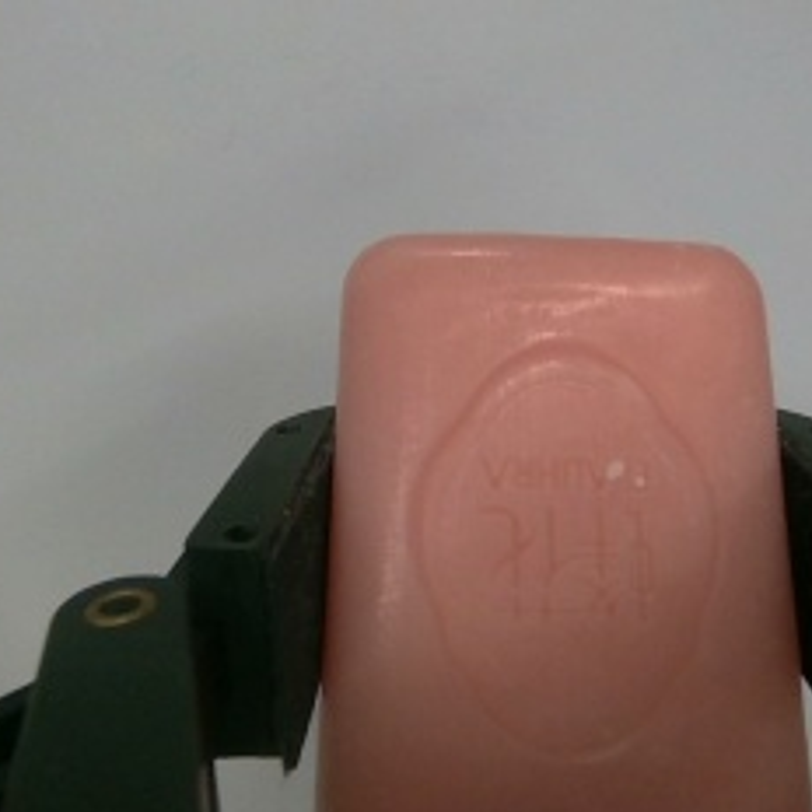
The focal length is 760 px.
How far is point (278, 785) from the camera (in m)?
0.147
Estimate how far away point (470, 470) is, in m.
0.073
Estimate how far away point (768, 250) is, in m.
0.207
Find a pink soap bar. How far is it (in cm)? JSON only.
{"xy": [561, 677], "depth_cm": 7.0}
